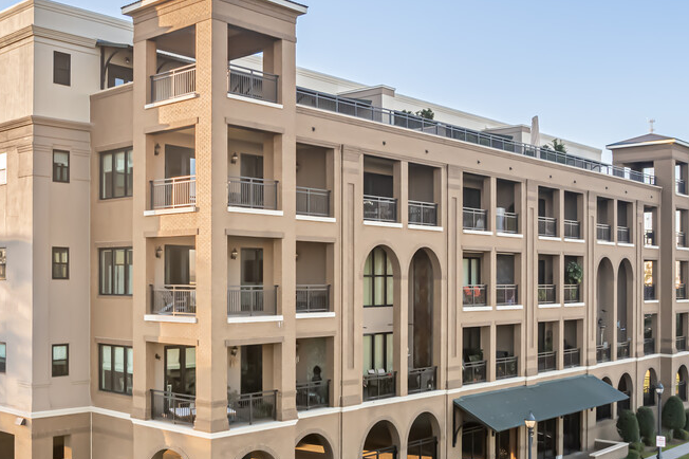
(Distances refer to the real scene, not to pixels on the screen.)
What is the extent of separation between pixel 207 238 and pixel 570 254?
24.3m

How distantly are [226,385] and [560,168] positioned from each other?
24.2 m

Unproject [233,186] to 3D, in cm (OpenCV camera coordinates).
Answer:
(-357, -136, 2396)

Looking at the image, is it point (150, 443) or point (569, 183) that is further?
point (569, 183)

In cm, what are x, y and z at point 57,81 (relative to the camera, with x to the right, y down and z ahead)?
(-1018, -524, 2638)

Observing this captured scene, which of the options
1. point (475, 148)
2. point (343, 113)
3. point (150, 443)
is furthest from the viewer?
point (475, 148)

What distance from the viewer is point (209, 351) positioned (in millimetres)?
22188

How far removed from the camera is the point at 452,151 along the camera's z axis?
33289mm

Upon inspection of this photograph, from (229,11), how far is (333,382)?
1307cm

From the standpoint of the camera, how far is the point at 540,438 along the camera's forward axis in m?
38.4

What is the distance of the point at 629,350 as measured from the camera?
45898 mm

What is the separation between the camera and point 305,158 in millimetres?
28983

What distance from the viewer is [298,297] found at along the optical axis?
87.8 ft

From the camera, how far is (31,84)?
84.0 ft

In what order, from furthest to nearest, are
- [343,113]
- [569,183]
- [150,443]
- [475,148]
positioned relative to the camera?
[569,183] → [475,148] → [343,113] → [150,443]

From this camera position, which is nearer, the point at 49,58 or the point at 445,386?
the point at 49,58

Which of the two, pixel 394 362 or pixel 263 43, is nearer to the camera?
pixel 263 43

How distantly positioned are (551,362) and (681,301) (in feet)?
54.0

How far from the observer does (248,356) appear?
26013 mm

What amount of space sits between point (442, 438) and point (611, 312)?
17924 millimetres

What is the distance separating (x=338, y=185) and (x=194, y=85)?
6744mm

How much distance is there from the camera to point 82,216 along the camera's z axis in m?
26.9

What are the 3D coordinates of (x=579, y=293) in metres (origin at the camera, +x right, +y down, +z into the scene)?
(12.54, 3.48, 41.52)
